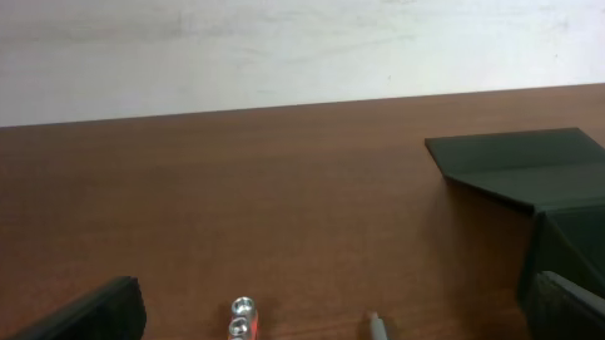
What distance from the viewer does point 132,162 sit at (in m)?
0.510

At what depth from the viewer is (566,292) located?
77mm

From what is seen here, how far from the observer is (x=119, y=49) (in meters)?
0.580

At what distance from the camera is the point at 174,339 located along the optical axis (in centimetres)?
29.4

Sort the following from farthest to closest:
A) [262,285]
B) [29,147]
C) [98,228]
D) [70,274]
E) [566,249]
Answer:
[29,147] → [98,228] → [70,274] → [262,285] → [566,249]

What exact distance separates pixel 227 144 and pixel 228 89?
12.3cm

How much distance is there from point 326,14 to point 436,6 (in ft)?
0.527

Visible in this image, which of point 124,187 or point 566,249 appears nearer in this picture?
point 566,249

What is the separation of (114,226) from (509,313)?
0.354 meters

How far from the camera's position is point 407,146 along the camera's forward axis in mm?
498

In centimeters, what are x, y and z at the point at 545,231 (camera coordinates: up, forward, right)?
(-4.1, 25.6, 16.0)

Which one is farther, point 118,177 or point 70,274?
point 118,177

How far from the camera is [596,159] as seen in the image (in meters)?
0.439

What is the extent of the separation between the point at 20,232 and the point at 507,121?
0.581m

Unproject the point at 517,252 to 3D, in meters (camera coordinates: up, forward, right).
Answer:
(-0.071, 0.334, 0.184)

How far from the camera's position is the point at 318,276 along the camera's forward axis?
0.332 meters

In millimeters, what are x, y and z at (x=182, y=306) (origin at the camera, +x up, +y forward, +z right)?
(-102, 317, -89)

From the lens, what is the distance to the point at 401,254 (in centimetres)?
34.4

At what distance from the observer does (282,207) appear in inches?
16.21

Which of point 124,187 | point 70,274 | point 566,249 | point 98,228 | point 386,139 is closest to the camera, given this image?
point 566,249

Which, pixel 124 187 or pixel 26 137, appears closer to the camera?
pixel 124 187

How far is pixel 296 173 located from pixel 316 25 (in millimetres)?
239

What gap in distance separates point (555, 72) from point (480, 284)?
483mm
